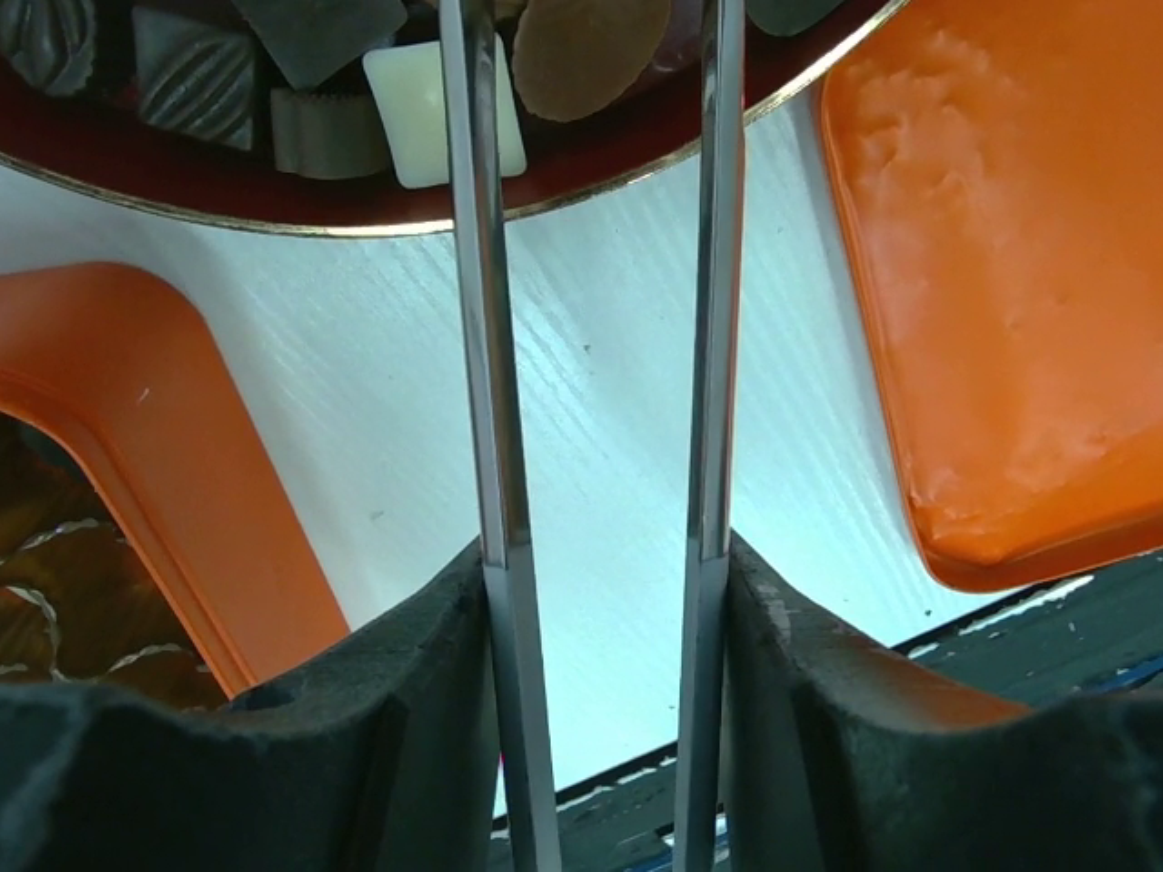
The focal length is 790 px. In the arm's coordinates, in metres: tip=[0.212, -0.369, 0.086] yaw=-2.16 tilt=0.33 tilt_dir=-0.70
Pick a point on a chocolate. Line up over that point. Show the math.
Chocolate: at (64, 37)
Spot straight below the gripper: (599, 364)
Gap right in the picture: about -0.101 m
Gap up in the picture: about 0.081 m
Picture right, in the arm's axes = (cos(yaw), sin(yaw)) = (cos(-2.16), sin(-2.16)) = (-0.556, -0.831)
Picture up, in the arm's axes = (-sin(yaw), cos(yaw)) = (0.831, -0.556)
Move = gap right * picture right + gap up * picture up = -0.101 * (-0.556, -0.831) + 0.081 * (0.831, -0.556) = (0.123, 0.039) m
New position = tip + move = (0.212, -0.369) + (0.123, 0.039) = (0.335, -0.330) m
Distance to move = sqrt(0.123^2 + 0.039^2) = 0.129 m
Lined up already (within 0.02 m)? 0.129 >= 0.02, so no
